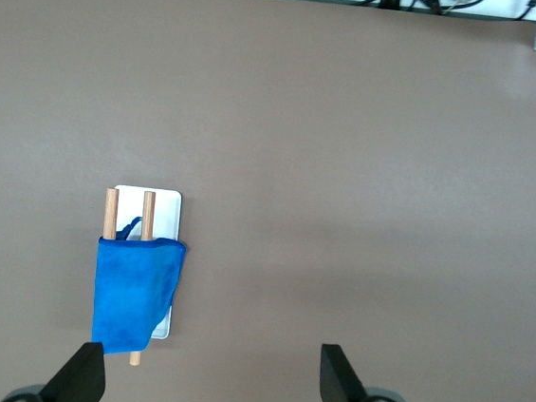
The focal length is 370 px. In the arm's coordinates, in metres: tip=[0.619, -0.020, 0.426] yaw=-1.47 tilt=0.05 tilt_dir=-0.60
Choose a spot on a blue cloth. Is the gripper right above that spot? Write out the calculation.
Blue cloth: at (136, 271)
Where the gripper would land: (221, 251)
Error right in the image ≈ -0.111 m
Error up in the image ≈ -0.009 m
Image right, in the arm's axes = (cos(yaw), sin(yaw)) = (cos(-1.47), sin(-1.47)) = (0.101, -0.995)
Image up, in the arm's axes = (-sin(yaw), cos(yaw)) = (0.995, 0.101)
Move = error right * image right + error up * image up = -0.111 * (0.101, -0.995) + (-0.009) * (0.995, 0.101) = (-0.020, 0.110) m
Target = tip + move = (0.619, -0.020) + (-0.020, 0.110) = (0.599, 0.090) m
Distance to move = sqrt((-0.020)^2 + 0.110^2) = 0.112 m
Lined up (within 0.02 m)? 0.112 >= 0.02, so no
